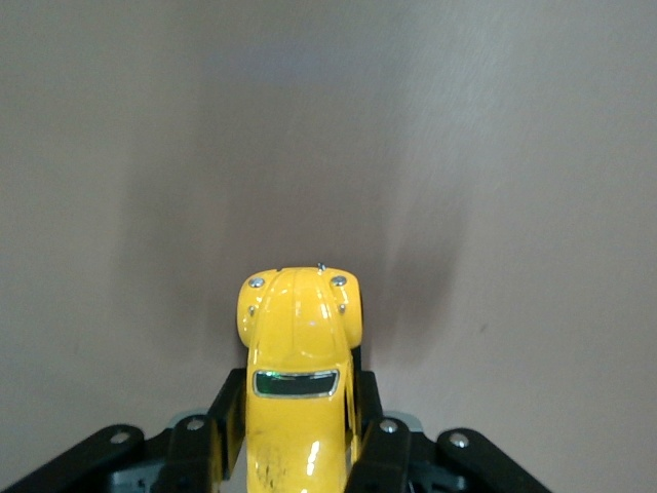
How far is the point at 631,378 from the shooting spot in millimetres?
157

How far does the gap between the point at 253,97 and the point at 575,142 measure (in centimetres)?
12.8

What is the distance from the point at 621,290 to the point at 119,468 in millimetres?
182

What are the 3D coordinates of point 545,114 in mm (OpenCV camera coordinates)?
(84, -52, 154)

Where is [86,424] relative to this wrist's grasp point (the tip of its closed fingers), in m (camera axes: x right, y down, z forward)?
(-0.092, 0.015, 0.002)

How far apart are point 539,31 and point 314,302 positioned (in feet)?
0.442

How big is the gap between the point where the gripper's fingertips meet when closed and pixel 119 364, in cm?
7.8

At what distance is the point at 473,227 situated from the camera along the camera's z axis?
15.7cm

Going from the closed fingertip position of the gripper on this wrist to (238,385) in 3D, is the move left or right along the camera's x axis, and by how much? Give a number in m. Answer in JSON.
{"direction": "left", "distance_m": 0.022}

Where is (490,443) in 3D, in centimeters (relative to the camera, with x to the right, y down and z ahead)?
(4.3, 5.3, 10.7)

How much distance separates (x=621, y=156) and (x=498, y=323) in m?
0.080

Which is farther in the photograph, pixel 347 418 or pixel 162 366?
pixel 162 366

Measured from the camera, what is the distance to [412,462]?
0.106 meters

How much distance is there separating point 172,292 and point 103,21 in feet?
0.368

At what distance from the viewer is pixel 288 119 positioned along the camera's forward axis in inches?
6.18

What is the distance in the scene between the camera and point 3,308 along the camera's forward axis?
0.539 feet

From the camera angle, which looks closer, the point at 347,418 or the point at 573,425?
the point at 347,418

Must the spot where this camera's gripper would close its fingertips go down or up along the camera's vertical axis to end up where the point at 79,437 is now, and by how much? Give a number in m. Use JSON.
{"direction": "down", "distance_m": 0.019}

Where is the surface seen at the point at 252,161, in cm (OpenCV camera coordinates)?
(-3.2, -3.4, 15.8)

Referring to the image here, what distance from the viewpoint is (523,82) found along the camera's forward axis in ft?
0.503

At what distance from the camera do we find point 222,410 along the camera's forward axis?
127 mm

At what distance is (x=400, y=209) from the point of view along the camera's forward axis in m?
0.157

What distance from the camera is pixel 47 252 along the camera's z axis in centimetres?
16.3

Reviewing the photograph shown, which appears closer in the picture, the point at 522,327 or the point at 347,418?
the point at 347,418

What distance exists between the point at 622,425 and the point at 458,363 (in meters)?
0.071
